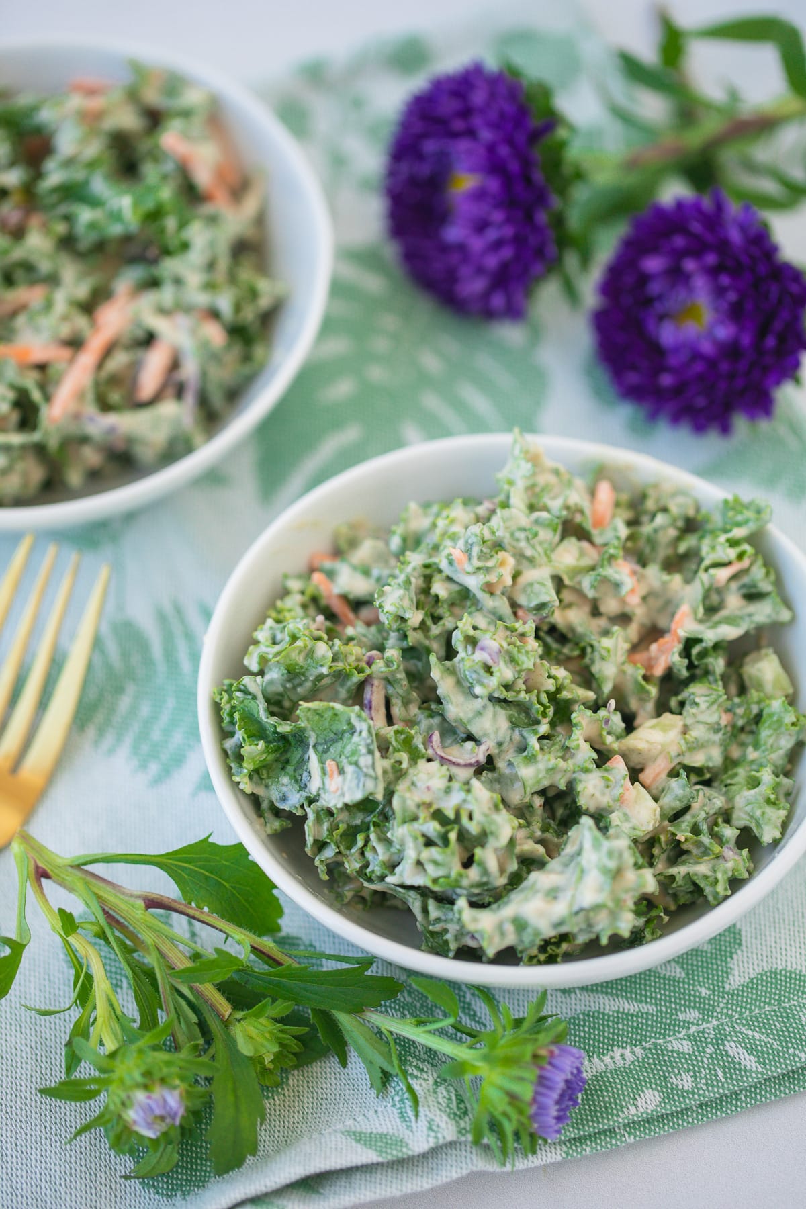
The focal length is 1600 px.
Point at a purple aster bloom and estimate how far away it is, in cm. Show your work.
Position in the image: (470, 193)
Edges: (458, 72), (487, 317)
Apparent size = sqrt((487 - 458)^2 + (317 - 72)^2) = 247 px
Actual size: about 5.7 cm
Distance = focal length * actual size / apparent size = 1600 * 5.7 / 247 = 36.9 cm
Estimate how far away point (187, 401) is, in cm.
35.0
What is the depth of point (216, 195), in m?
0.370
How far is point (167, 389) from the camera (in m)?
0.353
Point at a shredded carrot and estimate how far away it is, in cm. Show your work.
Position in the image: (91, 352)
Edges: (50, 423), (131, 287)
Apparent size = sqrt((131 - 50)^2 + (423 - 287)^2) = 158 px
Actual size: about 3.4 cm
Distance = focal length * actual size / apparent size = 1600 * 3.4 / 158 = 34.4 cm
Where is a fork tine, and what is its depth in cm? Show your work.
Position in the image: (66, 689)
Edges: (34, 776), (107, 563)
Apparent size = sqrt((107 - 34)^2 + (776 - 563)^2) = 225 px
Actual size: about 4.7 cm
Distance = focal length * actual size / apparent size = 1600 * 4.7 / 225 = 33.4 cm
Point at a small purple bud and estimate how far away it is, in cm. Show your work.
Position in the image: (557, 1091)
Edges: (543, 1136), (571, 1046)
Apparent size = sqrt((571 - 543)^2 + (1136 - 1046)^2) = 94 px
Actual size: about 1.6 cm
Distance = focal length * actual size / apparent size = 1600 * 1.6 / 94 = 27.2 cm
